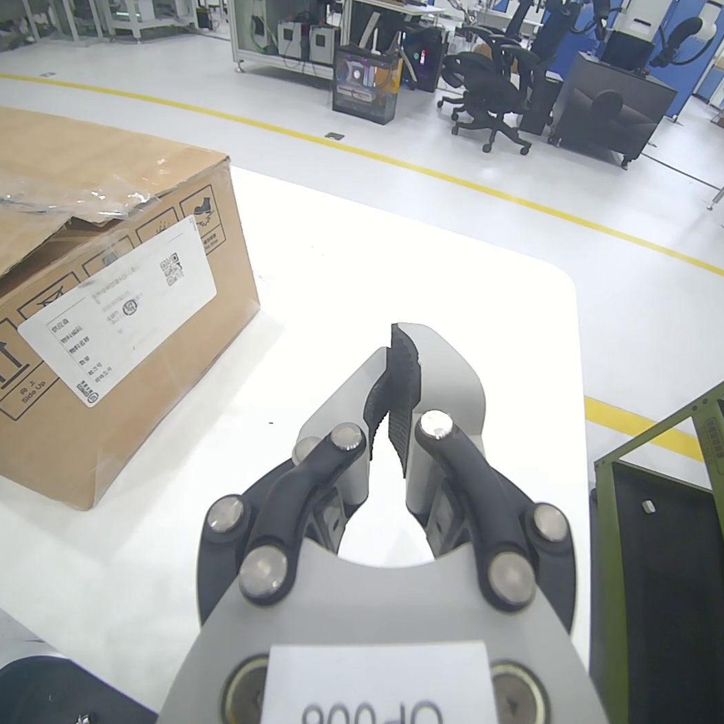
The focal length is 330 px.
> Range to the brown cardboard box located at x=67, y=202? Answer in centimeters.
17.4 cm.
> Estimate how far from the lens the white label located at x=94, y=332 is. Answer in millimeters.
189 mm.
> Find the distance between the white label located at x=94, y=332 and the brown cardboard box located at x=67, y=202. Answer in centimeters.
7.5 cm.
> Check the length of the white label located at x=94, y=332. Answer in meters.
0.123 m.
